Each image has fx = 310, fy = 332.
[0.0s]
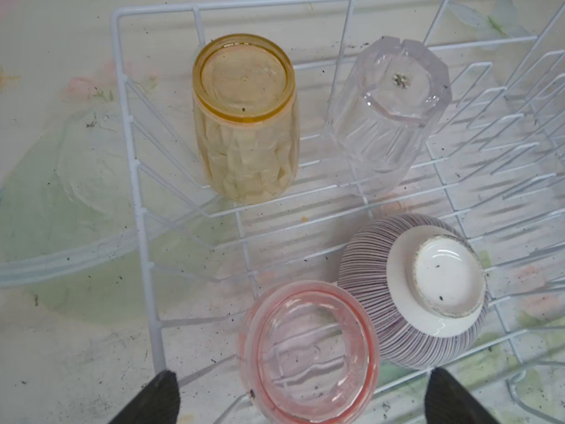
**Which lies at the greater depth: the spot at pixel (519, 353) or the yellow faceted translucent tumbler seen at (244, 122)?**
The spot at pixel (519, 353)

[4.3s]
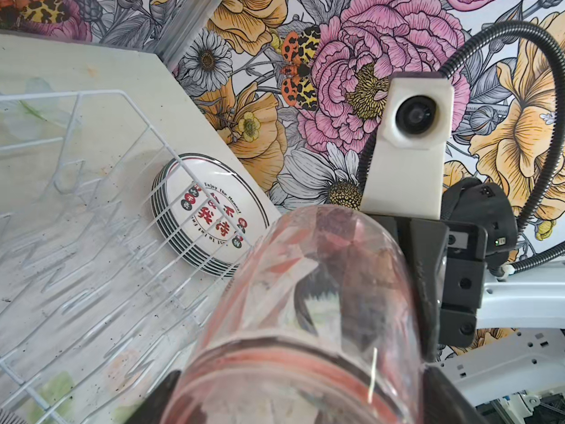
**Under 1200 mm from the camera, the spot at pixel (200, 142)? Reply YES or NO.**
YES

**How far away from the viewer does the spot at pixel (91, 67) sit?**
525 mm

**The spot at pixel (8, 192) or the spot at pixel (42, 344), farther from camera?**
The spot at pixel (8, 192)

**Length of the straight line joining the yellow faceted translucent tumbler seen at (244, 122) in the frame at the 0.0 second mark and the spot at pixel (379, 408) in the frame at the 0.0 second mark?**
222 mm

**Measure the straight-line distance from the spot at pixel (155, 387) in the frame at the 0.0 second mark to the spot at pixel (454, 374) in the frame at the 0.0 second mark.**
253 mm

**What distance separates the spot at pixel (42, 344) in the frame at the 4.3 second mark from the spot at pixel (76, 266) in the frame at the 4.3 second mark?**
79 mm

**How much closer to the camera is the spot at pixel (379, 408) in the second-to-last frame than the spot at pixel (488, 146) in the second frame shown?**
352 mm

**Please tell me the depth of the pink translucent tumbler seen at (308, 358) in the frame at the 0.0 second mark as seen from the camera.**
242 mm

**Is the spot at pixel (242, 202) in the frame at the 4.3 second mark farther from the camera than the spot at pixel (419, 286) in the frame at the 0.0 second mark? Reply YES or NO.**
YES

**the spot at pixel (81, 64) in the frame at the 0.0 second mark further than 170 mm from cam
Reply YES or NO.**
YES

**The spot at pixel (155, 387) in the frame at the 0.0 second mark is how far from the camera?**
87 mm

